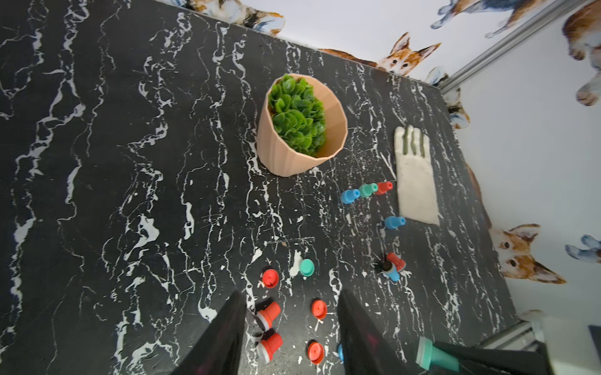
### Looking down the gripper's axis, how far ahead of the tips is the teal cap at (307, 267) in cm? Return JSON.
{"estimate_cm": 20}

